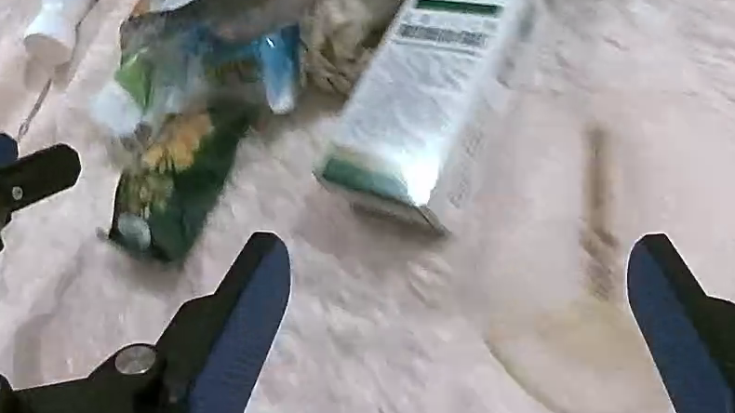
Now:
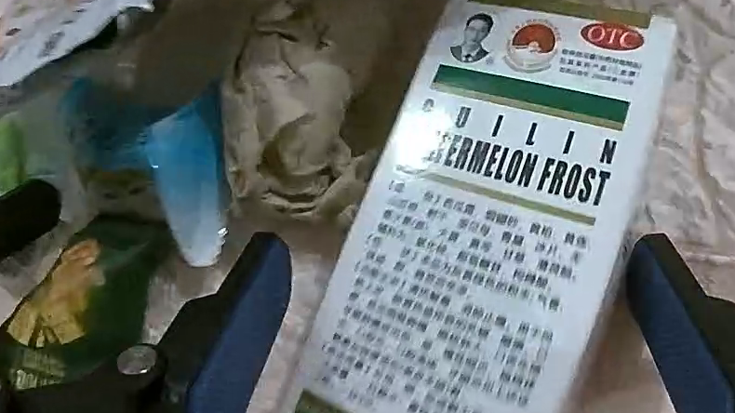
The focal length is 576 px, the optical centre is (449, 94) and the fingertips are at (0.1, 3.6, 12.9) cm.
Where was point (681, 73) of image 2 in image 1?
[547, 6]
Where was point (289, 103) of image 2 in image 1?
[340, 17]
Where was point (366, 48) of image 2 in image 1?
out of view
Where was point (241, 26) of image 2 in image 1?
out of view
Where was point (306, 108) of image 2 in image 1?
[349, 19]
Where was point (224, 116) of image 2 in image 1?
[301, 30]
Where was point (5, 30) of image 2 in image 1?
out of view
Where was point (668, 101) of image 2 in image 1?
[535, 18]
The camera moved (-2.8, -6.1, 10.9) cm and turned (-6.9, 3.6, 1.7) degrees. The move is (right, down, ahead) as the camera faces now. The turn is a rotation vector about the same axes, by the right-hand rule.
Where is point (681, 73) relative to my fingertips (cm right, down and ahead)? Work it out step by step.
Same point in image 1: (547, 6)
Lens distortion: small
With the camera's turn undone = (547, 6) rotated by (6.9, -3.6, -1.7) degrees = (508, -68)
Parallax in x = 508 - 681 = -173 px
Pixels from centre = 508 - 449 = 59 px
Depth = (focal length * move right - pixels from centre * move ahead) / parallax = (576 * (-2.8) - 59 * 10.9) / (-173) = (-1612.8 - 643.1) / (-173) = -2255.9 / (-173) = 13.0 cm
Right of the camera ~ 5.6 cm
Down from the camera ~ -0.5 cm
Offset = (right, down, depth) - fingertips = (5.6, -0.5, 13.0) - (0.1, 3.6, 12.9) = (5.5, -4.1, 0.1) cm
Between the fingers? no
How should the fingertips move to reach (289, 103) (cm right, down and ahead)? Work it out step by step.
Same point in image 1: (340, 17)
Lens distortion: small
With the camera's turn undone = (340, 17) rotated by (6.9, -3.6, -1.7) degrees = (296, -53)
Parallax in y = -53 - 103 = -156 px
Pixels from centre = -53 - 94 = -147 px
Depth = (focal length * move down - pixels from centre * move ahead) / parallax = (576 * (-6.1) - (-147) * 10.9) / (-156) = (-3513.6 - (-1602.3)) / (-156) = -1911.3 / (-156) = 12.3 cm
Right of the camera = (x - centre x) * depth / focal length = (289 - 449) * 12.3 / 576 = -3.4 cm
Down from the camera = (y - centre y) * depth / focal length = (103 - 94) * 12.3 / 576 = 0.2 cm
Offset = (right, down, depth) - fingertips = (-3.4, 0.2, 12.3) - (0.1, 3.6, 12.9) = (-3.5, -3.4, -0.6) cm
Between the fingers? no
